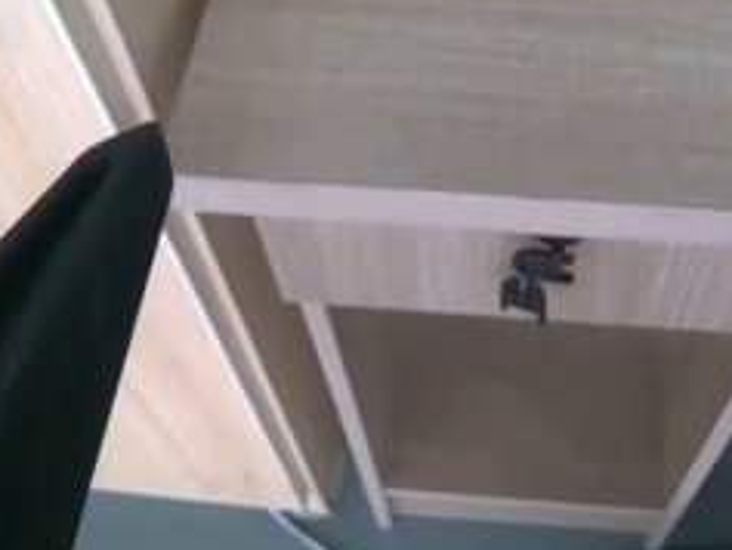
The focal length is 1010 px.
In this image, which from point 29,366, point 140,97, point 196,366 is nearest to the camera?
point 29,366

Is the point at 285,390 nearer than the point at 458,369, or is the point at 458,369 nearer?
the point at 285,390

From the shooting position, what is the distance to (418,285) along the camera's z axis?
0.520 metres

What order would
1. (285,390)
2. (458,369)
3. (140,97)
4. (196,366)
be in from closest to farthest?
(140,97)
(196,366)
(285,390)
(458,369)

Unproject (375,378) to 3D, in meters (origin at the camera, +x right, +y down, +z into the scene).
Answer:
(0.011, 0.092, 0.929)

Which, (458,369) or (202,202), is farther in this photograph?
(458,369)

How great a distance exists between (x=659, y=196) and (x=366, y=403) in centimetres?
42.7

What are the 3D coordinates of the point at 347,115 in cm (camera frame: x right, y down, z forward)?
(-0.7, -6.9, 44.5)

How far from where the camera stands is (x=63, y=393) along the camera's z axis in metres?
0.104

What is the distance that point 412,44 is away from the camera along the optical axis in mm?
463

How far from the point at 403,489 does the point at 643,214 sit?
60.0cm

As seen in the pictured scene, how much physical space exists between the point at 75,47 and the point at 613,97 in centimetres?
22.7

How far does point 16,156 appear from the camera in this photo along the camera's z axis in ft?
1.642

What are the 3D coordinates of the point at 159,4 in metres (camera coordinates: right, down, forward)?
(-0.093, -0.123, 0.470)

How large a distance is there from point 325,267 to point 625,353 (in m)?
0.549

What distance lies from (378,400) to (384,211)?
1.665 feet

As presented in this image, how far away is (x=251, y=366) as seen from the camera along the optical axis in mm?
729

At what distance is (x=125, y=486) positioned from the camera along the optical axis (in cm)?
104.6

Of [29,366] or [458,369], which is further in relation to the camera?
[458,369]

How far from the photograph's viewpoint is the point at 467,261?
483 millimetres

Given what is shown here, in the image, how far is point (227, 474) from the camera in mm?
950

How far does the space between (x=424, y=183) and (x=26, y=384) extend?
1.099ft

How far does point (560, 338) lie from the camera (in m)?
1.012
